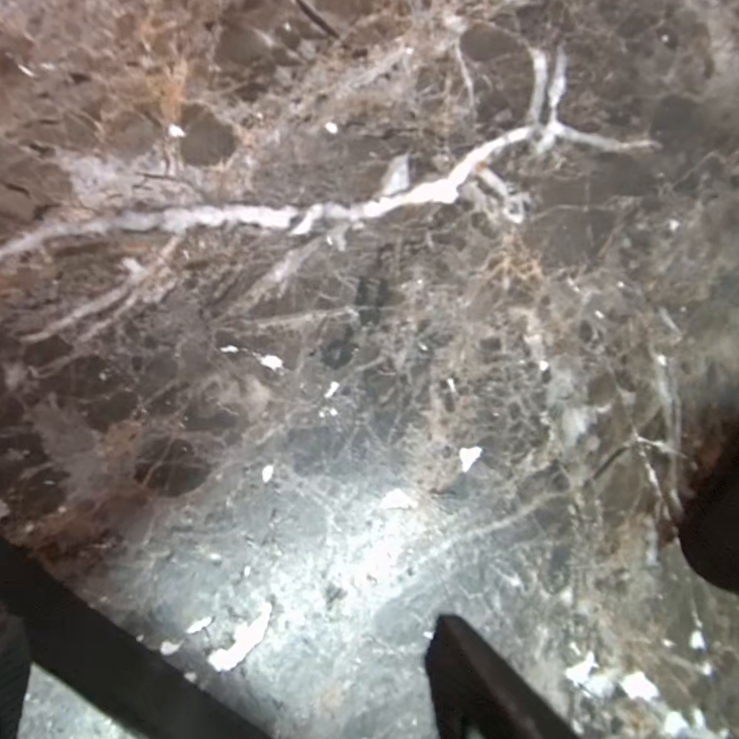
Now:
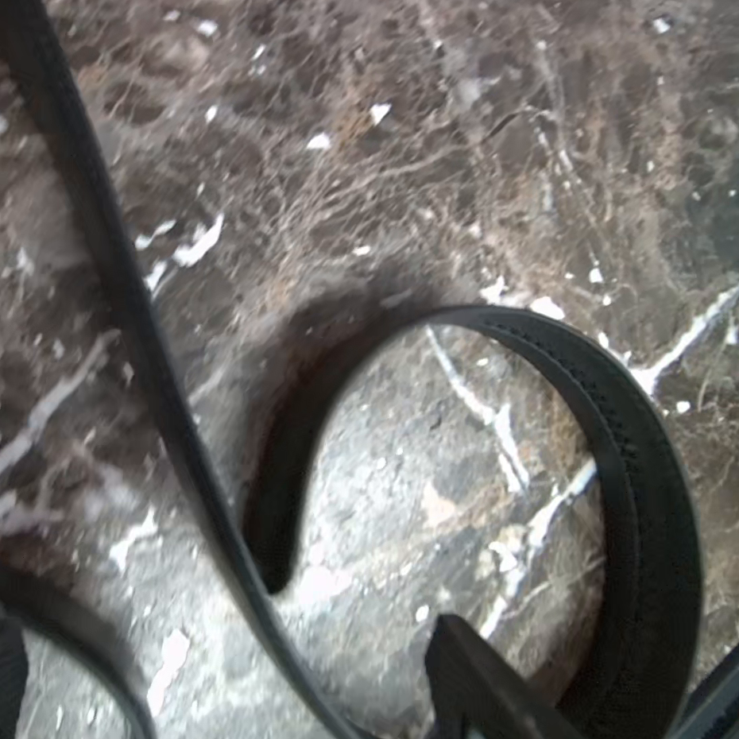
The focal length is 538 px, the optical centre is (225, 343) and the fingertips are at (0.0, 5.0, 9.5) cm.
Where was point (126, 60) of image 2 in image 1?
[169, 410]
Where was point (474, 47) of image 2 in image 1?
[585, 367]
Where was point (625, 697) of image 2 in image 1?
out of view
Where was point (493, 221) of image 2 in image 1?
[588, 583]
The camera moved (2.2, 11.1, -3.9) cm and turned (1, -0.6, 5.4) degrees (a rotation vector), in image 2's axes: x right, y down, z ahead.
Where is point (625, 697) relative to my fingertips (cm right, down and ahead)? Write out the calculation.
Match in image 1: out of view, so can't triangulate
Depth ≈ 20.4 cm
Right of the camera ≈ 15.3 cm
Down from the camera ≈ 12.6 cm
From the fingertips = (right, down, depth) − fingertips = (15.3, 12.6, 20.4) − (0.0, 5.0, 9.5) = (15.3, 7.6, 10.9) cm
Between the fingers? no
